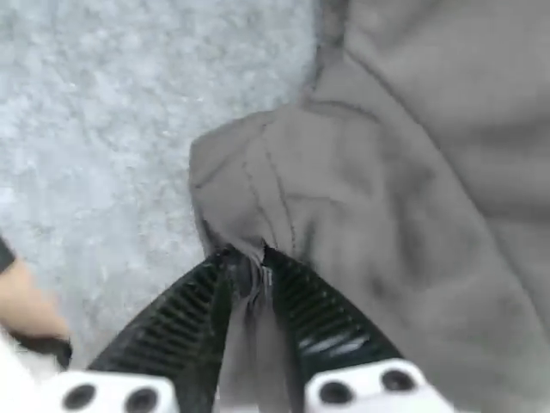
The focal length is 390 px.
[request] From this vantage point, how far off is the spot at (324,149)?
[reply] 0.106 m.
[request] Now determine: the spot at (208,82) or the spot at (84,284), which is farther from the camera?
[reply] The spot at (84,284).
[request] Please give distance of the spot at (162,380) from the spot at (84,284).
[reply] 0.071 m.
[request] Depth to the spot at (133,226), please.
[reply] 0.120 m.
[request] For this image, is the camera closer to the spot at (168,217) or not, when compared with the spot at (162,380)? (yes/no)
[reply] No.
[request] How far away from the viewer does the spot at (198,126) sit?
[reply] 0.104 m.
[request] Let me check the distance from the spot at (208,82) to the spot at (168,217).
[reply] 0.043 m.
